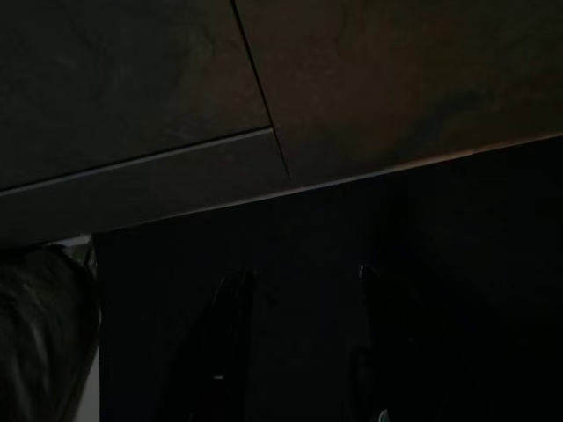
less depth (the spot at (91,54) vs the spot at (223,98))	The spot at (91,54)
distance camera to the spot at (161,222)	32.3 inches
the spot at (487,18) depth estimate	12.3 inches
the spot at (340,99)/the spot at (315,25) farther from lens	The spot at (340,99)
the spot at (10,186) camera range	18.1 inches
